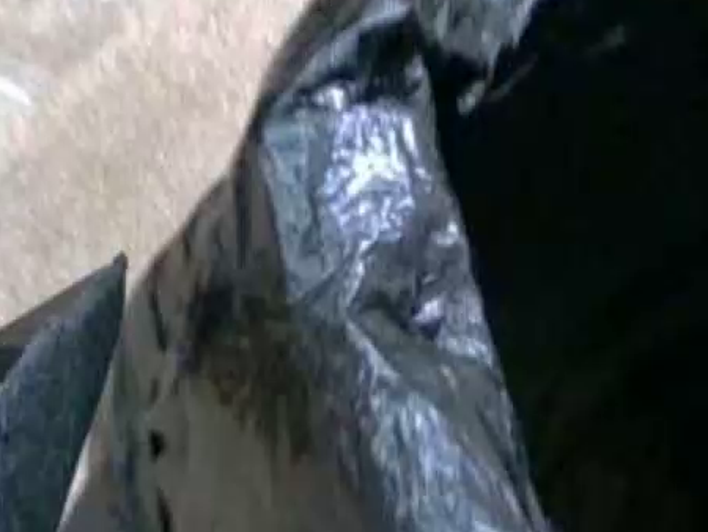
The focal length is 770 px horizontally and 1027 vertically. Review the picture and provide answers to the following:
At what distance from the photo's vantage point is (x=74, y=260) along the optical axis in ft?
1.33

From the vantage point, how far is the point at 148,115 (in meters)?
0.45

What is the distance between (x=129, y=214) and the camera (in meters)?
0.42

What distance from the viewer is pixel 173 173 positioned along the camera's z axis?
44.6 centimetres

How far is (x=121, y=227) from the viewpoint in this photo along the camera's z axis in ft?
1.38
